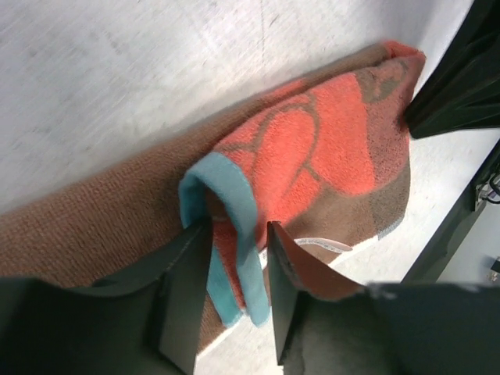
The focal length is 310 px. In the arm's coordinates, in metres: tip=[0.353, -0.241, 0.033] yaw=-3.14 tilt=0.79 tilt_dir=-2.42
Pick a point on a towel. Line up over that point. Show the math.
Towel: pixel (318, 164)
Spot straight below the gripper: (238, 226)
Gap right in the picture ≈ 0.053 m
Gap up in the picture ≈ 0.022 m
Picture right, in the arm's axes = (cos(yaw), sin(yaw)) = (cos(-3.14), sin(-3.14)) = (-1.000, -0.002)
Picture up, in the arm's axes = (-sin(yaw), cos(yaw)) = (0.002, -1.000)
Move = gap right × picture right + gap up × picture up = 0.053 × (-1.000, -0.002) + 0.022 × (0.002, -1.000) = (-0.053, -0.022) m
Goal = tip + move = (0.353, -0.241) + (-0.053, -0.022) = (0.300, -0.263) m
Length of the move = √((-0.053)² + (-0.022)²) = 0.057 m
Lined up to begin with (within 0.02 m)? 0.057 ≥ 0.02, so no
